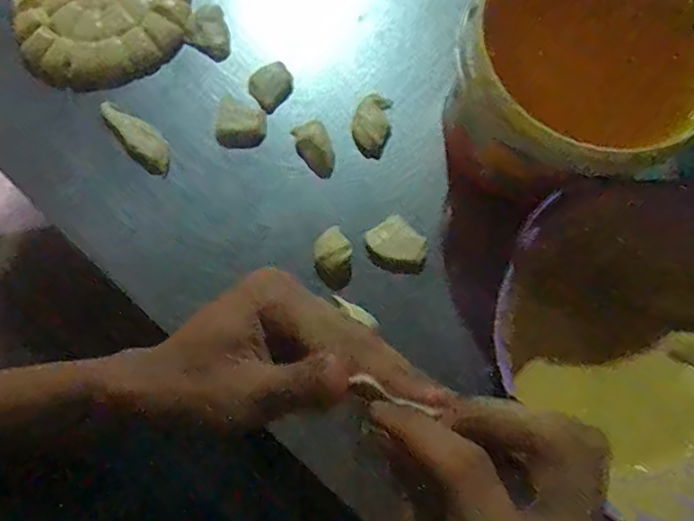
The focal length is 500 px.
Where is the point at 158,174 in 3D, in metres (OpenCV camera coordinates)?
(-0.213, -0.096, 0.557)

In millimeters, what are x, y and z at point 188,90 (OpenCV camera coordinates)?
(-186, -199, 580)

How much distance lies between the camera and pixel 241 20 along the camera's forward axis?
602mm

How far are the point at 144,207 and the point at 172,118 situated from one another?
0.108 metres

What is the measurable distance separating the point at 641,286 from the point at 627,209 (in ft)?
0.271

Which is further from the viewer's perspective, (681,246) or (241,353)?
(681,246)

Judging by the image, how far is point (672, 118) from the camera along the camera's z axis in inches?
16.96

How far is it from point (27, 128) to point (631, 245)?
0.660m

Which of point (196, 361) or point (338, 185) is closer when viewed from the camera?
point (196, 361)

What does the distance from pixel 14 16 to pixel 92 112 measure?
0.156 m

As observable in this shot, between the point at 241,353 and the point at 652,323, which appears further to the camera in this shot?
the point at 652,323

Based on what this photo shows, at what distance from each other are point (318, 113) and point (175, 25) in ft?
0.667

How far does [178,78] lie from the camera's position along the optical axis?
58.0cm

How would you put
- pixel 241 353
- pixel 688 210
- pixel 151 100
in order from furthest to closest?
pixel 151 100 > pixel 688 210 > pixel 241 353

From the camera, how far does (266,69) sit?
0.576 m

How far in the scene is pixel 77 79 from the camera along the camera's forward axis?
0.556m

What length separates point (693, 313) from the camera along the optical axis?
1.729 feet

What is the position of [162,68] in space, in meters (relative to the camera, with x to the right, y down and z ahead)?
(-0.217, -0.224, 0.578)

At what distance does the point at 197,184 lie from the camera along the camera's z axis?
1.851 feet

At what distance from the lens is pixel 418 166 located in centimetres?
58.1

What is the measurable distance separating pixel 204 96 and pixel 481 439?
1.690 feet

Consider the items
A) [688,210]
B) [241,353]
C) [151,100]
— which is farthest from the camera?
[151,100]

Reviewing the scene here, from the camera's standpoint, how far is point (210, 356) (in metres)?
0.225
